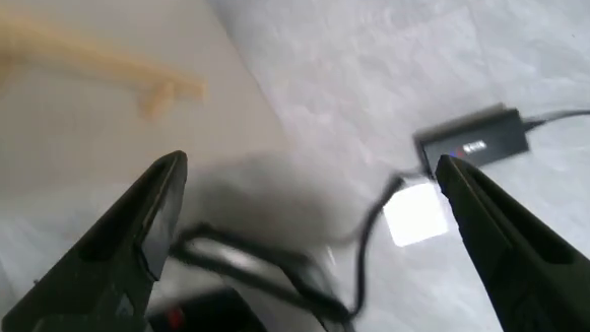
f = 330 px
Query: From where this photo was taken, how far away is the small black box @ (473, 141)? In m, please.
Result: 0.652
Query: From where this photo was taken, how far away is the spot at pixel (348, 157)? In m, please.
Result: 0.733
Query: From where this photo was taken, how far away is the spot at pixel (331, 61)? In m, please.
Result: 0.711
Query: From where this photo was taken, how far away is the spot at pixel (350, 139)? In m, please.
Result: 0.725
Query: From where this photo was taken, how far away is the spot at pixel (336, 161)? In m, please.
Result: 0.738
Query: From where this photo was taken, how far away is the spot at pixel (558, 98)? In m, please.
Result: 0.650
